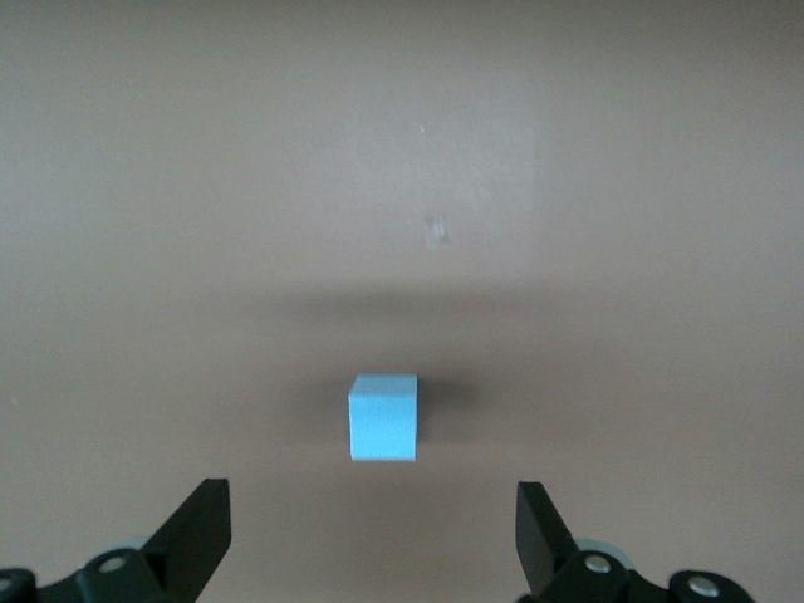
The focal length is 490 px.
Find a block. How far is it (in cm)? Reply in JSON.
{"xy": [383, 420], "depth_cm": 42.9}
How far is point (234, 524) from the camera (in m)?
0.525
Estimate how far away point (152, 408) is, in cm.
50.6
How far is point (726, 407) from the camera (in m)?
0.478
